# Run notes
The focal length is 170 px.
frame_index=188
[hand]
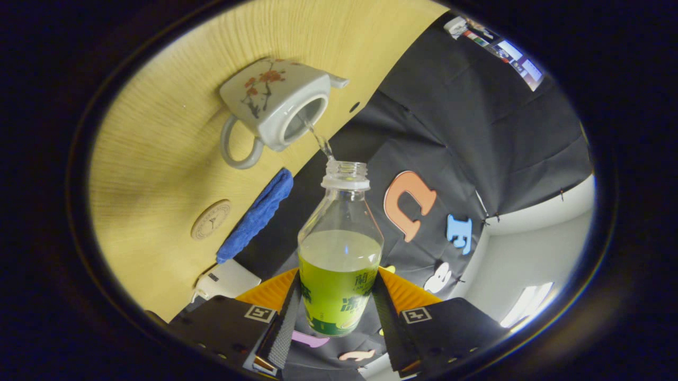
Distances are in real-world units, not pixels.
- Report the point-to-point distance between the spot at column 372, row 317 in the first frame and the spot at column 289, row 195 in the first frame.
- It's about 78.1 centimeters.
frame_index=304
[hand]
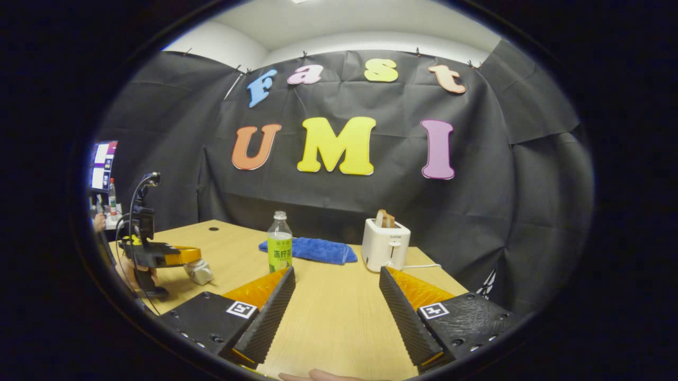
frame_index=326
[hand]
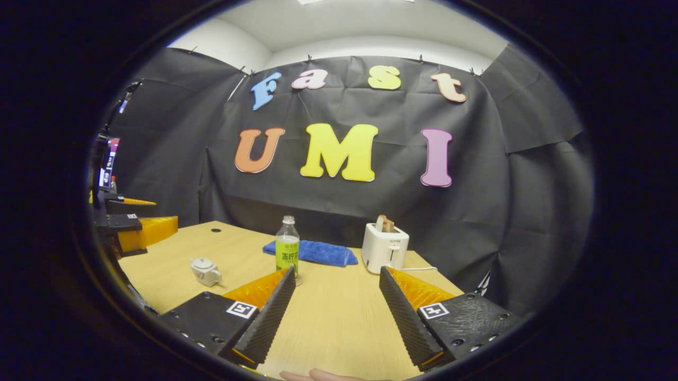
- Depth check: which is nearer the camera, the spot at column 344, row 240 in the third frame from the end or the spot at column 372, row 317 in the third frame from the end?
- The spot at column 344, row 240 in the third frame from the end is closer to the camera.
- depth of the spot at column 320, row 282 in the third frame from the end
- 9.5 centimeters from the camera.
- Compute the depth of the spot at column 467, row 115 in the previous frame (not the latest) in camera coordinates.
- 53.7 centimeters, roughly.
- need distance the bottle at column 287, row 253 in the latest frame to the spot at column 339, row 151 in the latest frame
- Approximately 55.1 centimeters.
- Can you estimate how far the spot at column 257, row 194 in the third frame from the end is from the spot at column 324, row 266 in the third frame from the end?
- Estimated: 35.0 centimeters.
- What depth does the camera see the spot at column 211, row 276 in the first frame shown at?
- Its depth is about 31.3 centimeters.
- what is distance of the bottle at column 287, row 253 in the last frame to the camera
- I'd say 36.1 centimeters.
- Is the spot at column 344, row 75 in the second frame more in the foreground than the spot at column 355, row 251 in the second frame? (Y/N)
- N.
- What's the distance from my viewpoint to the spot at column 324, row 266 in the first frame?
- Maybe 9.1 centimeters.
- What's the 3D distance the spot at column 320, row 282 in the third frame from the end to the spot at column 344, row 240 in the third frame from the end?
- Approximately 3.7 centimeters.
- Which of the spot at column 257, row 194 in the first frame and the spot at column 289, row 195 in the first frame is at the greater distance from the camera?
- The spot at column 289, row 195 in the first frame is farther.
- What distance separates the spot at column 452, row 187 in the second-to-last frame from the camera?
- Roughly 58.1 centimeters from the viewpoint.
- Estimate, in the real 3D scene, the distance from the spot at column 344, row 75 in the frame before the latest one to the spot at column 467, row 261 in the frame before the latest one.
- Around 125.3 centimeters, point to point.
